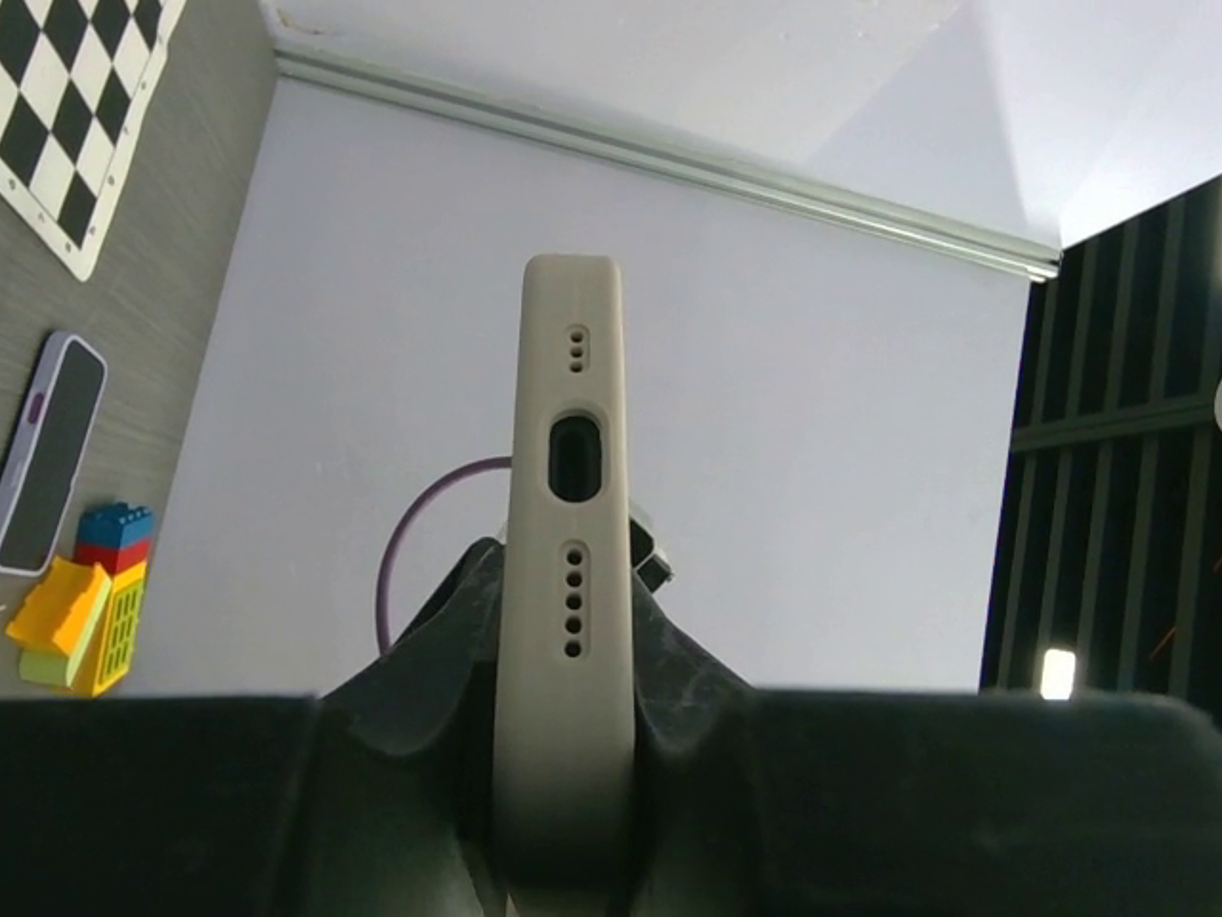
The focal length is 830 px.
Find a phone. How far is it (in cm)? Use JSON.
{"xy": [21, 524], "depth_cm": 50.1}
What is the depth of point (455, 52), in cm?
83.9
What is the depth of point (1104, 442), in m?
2.347
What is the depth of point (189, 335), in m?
0.764
